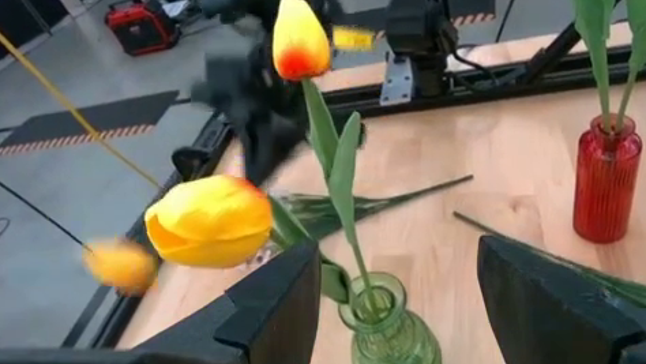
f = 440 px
Q1. Placing cropped thumbnails of the red vase near x=609, y=150 and the green vase near x=395, y=345 side by side in their original left-to-right order, which would be at the right end, the red vase near x=609, y=150 or the green vase near x=395, y=345?
(A) the green vase
(B) the red vase
A1. (B)

Q2. Is pulling the red vase near x=609, y=150 to the left in the photo a way to move it away from the green vase near x=395, y=345?
(A) no
(B) yes
A2. (A)

